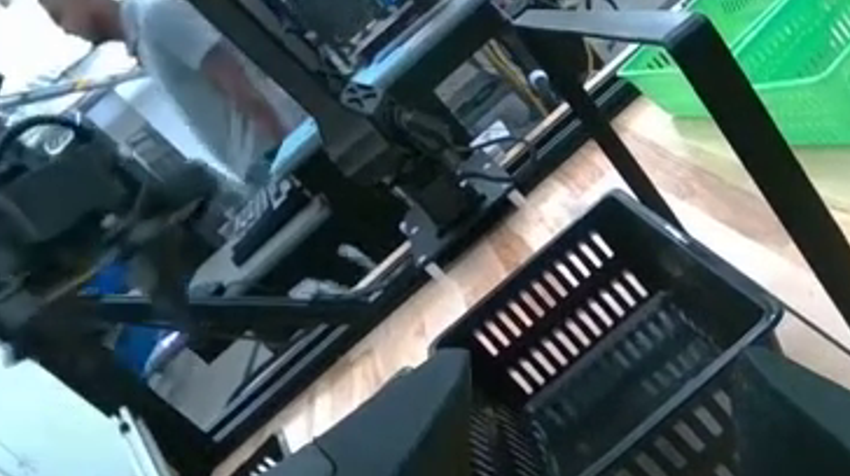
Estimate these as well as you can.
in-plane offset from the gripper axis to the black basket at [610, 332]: right by 3 cm and down by 11 cm
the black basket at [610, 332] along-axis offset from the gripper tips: 24 cm
